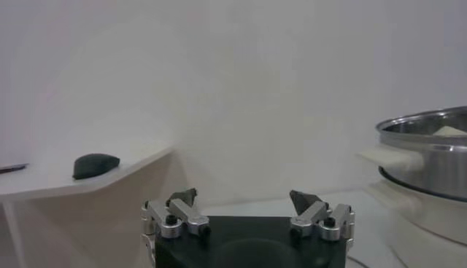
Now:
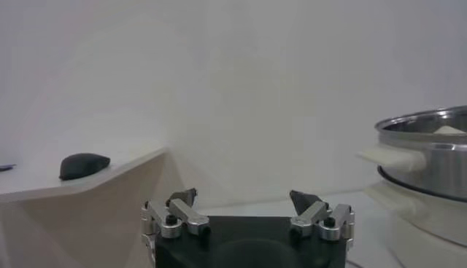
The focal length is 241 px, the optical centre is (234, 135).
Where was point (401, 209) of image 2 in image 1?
[401, 208]
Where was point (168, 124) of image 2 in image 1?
[175, 124]
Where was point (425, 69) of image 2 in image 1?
[428, 69]
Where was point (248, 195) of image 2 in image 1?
[253, 194]
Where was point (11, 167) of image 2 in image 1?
[24, 166]
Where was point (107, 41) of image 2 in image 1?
[115, 44]
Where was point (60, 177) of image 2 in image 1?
[74, 176]
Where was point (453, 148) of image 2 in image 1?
[451, 150]
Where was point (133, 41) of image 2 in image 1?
[140, 44]
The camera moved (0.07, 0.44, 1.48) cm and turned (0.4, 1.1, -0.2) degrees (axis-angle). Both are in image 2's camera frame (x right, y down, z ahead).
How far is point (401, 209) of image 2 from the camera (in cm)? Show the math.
In image 1: (401, 208)
Lens distortion: small
Corrected for the turn = (401, 208) rotated by (-0.4, -1.1, 0.2) degrees = (394, 209)
Shift in x = 394 - 401 = -7 px, too small to triangulate
Depth ~ 31.0 cm
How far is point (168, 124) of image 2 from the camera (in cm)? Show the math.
In image 1: (175, 124)
Lens distortion: small
Corrected for the turn = (175, 124) rotated by (-0.4, -1.1, 0.2) degrees = (170, 125)
Shift in x = 170 - 168 = 2 px, too small to triangulate
Depth ~ 71.3 cm
